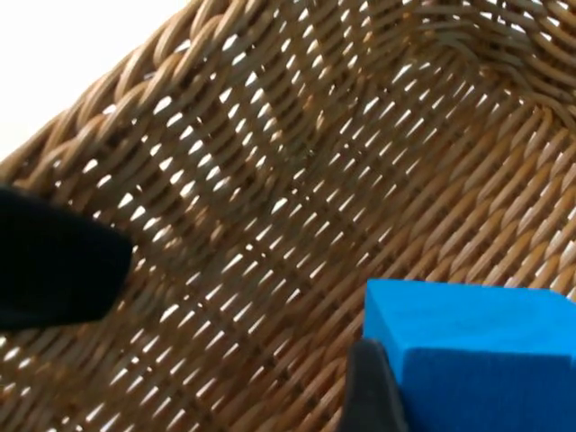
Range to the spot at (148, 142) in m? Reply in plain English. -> It's 0.158m away.
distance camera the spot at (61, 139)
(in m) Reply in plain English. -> Maybe 0.139m.
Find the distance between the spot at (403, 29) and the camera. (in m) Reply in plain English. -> Estimated at 0.216m.
